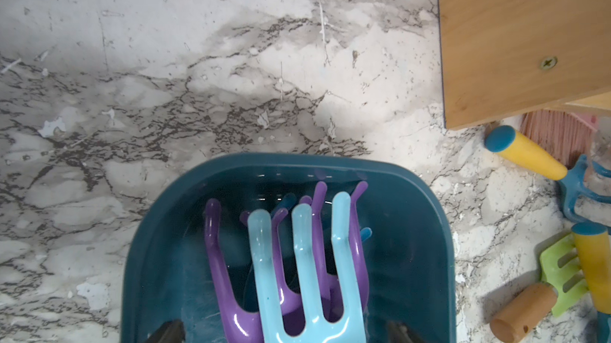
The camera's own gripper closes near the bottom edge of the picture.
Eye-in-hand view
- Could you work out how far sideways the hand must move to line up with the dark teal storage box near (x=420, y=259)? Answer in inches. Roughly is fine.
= right by 3
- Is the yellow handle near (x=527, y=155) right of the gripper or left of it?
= right
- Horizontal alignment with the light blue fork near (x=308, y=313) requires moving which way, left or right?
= right
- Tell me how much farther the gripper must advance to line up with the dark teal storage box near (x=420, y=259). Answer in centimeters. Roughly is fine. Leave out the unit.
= 6
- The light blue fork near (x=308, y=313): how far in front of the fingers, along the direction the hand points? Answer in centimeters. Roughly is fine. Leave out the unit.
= 2
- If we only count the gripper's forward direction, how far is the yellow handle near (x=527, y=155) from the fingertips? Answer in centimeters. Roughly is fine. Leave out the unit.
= 17
